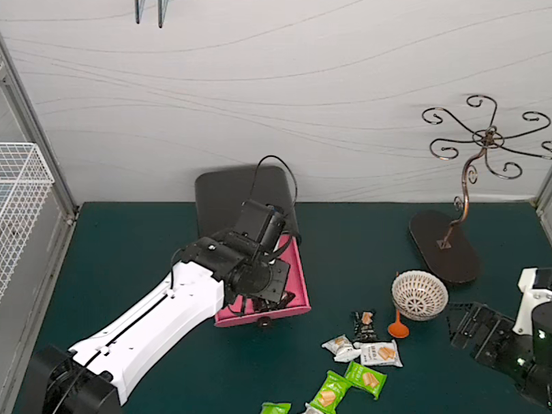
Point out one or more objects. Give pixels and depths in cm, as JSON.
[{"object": "green cookie packet", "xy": [328, 398], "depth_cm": 91.1}, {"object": "black metal jewelry stand", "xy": [454, 262], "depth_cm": 111.0}]
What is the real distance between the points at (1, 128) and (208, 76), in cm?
42.9
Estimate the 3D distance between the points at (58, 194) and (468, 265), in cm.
97.8
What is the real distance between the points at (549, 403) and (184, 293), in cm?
41.9
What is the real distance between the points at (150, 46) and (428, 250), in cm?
72.8
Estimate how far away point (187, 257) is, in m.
0.608
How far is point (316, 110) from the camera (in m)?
1.146
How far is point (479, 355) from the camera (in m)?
0.625
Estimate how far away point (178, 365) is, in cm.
96.3
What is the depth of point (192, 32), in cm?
92.6
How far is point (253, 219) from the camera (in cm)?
68.1
